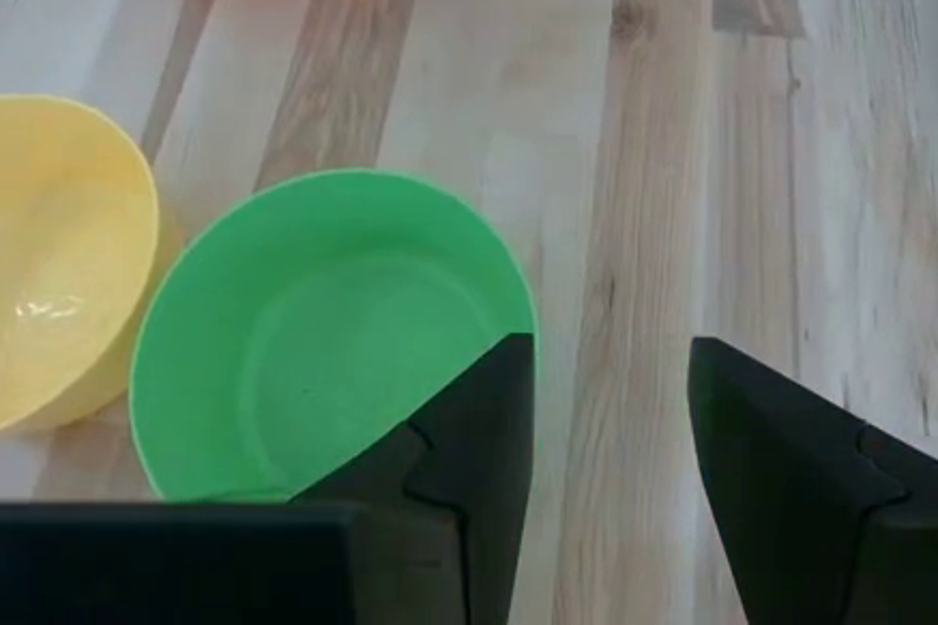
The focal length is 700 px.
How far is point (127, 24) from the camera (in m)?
0.309
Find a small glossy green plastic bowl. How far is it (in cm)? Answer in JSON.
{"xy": [344, 291], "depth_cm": 25.7}
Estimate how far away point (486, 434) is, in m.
0.071
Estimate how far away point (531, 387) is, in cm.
9.2
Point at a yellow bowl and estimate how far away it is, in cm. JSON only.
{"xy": [16, 235], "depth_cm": 26.8}
